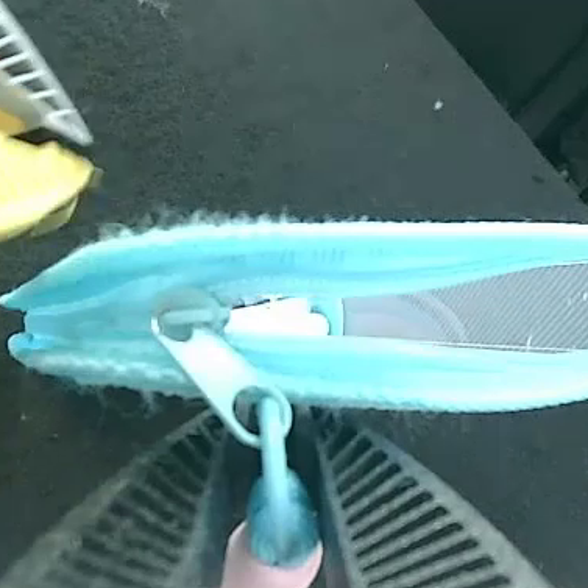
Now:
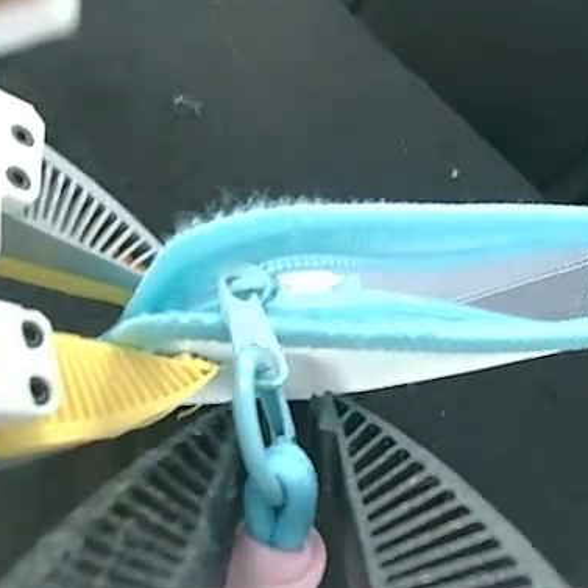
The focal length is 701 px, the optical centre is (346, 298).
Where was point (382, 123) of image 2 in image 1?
[367, 45]
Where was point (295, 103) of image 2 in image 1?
[273, 14]
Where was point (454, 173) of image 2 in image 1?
[438, 105]
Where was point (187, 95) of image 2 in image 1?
out of view
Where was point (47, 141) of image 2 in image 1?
out of view
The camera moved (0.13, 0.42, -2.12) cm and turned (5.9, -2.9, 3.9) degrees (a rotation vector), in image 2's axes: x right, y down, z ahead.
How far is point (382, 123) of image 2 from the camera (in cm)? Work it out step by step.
In image 1: (367, 45)
Lens distortion: small
Corrected for the turn = (367, 45) rotated by (-5.9, 2.9, -3.9) degrees = (387, 121)
Shift in x = 387 - 382 = 5 px, too small to triangulate
Estimated depth ≈ 44.9 cm
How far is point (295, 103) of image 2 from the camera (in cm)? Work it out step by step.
In image 1: (273, 14)
Lens distortion: small
Corrected for the turn = (273, 14) rotated by (-5.9, 2.9, -3.9) degrees = (295, 100)
Shift in y = 100 - 103 = -3 px, too small to triangulate
Estimated depth ≈ 43.3 cm
